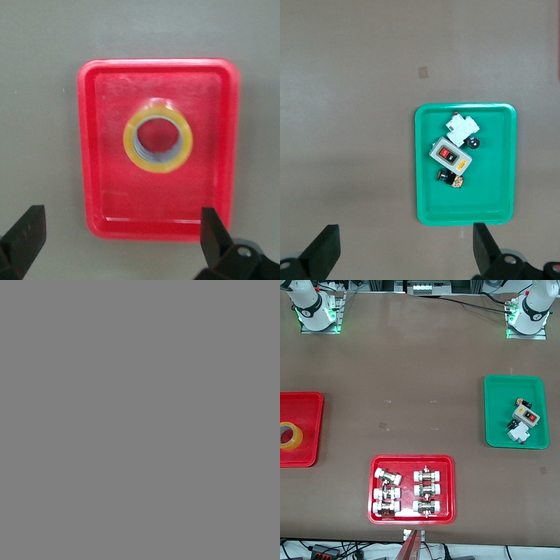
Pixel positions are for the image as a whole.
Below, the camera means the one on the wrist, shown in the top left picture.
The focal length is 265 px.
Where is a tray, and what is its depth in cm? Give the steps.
Location: (121, 102)
Edges: (81, 150), (235, 150)
Span in the image = 235 - 81 = 154 px
Physical span: about 26.7 cm
Distance = focal length * physical span / span in the image = 265 * 26.7 / 154 = 45.9 cm
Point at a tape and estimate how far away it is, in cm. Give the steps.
Location: (158, 166)
Edges: (133, 115), (182, 164)
Span in the image = sqrt((182 - 133)^2 + (164 - 115)^2) = 69 px
Physical span: about 11.3 cm
Distance = focal length * physical span / span in the image = 265 * 11.3 / 69 = 43.4 cm
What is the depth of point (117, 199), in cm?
51.2
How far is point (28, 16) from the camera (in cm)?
45.2
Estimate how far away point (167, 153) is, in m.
0.465
